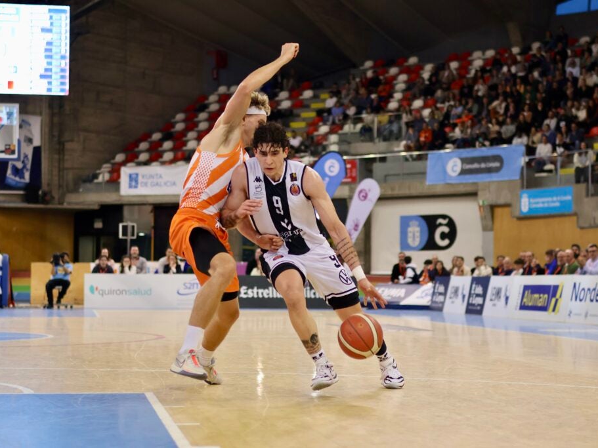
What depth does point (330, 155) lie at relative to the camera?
2299 centimetres

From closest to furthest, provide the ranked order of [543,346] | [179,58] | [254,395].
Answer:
[254,395], [543,346], [179,58]

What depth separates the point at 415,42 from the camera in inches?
1445

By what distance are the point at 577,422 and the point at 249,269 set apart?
21402 mm

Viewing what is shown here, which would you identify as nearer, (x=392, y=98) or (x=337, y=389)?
(x=337, y=389)

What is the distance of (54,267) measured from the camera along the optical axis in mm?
22506

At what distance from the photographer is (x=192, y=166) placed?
669 centimetres

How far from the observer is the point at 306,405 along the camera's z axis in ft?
18.5

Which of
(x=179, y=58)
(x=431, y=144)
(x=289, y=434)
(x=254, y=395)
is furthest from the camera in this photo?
(x=179, y=58)

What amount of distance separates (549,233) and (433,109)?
243 inches

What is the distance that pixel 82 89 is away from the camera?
1462 inches

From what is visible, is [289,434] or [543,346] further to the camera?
[543,346]

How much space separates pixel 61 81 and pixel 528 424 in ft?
76.6

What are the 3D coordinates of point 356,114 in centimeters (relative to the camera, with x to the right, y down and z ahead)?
(212, -402, 3141)

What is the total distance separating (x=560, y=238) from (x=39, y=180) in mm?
21598

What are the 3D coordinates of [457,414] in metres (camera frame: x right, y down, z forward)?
(0.99, 1.18, 5.32)

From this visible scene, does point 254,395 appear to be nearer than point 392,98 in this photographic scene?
Yes

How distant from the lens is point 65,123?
3673 centimetres

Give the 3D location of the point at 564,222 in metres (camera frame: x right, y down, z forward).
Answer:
(7.38, -0.05, 23.82)

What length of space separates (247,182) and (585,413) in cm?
290

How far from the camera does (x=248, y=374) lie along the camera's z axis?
740 cm

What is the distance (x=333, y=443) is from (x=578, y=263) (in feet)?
48.9

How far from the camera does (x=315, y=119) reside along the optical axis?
3307 centimetres
